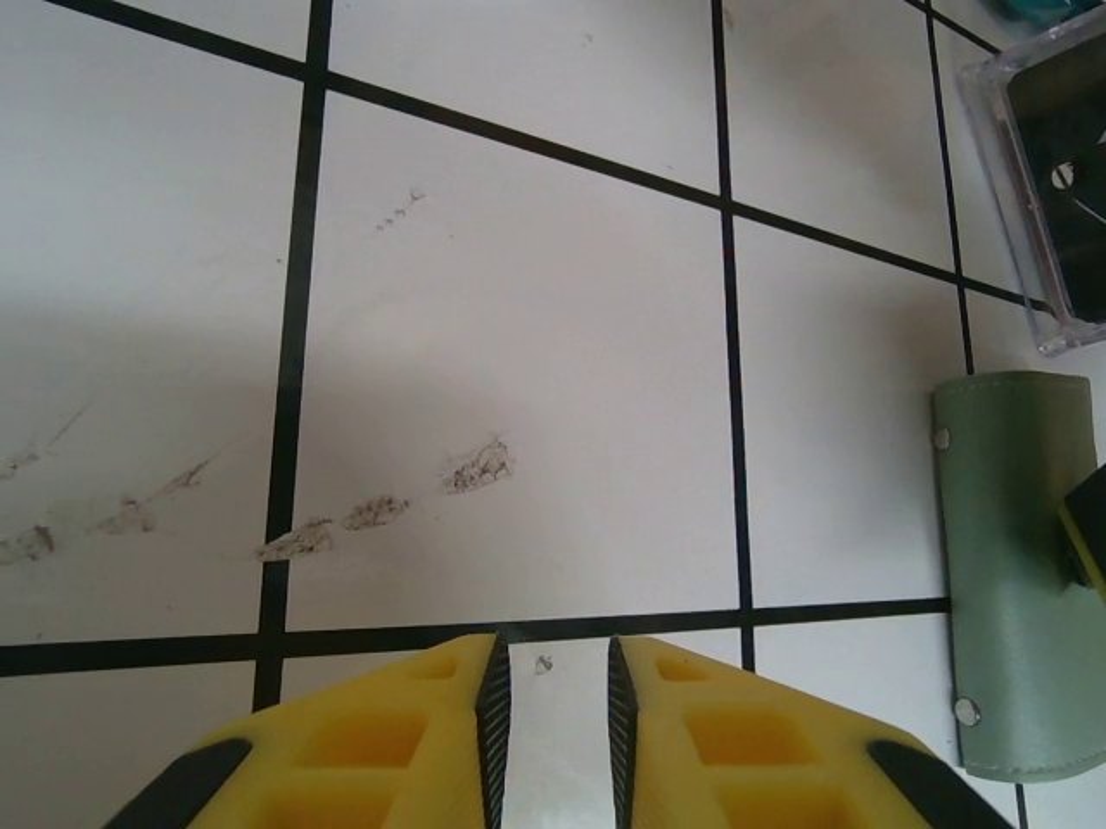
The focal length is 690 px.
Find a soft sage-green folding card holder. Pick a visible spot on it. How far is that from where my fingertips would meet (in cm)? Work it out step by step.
Where the fingertips would meet: at (560, 667), depth ≈ 9.4 cm
Soft sage-green folding card holder: at (1011, 432), depth ≈ 18.5 cm
Ahead = object depth - fingertip depth = 18.5 - 9.4 = 9.1 cm
Right of the fingertips ≈ 12.5 cm
Down from the fingertips ≈ -3.0 cm
Total distance = √(ahead² + right² + down²) = √(9.1² + 12.5² + (-3.0)²) = 15.7 cm
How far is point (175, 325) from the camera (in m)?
0.11
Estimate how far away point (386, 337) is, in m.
0.12
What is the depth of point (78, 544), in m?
0.10
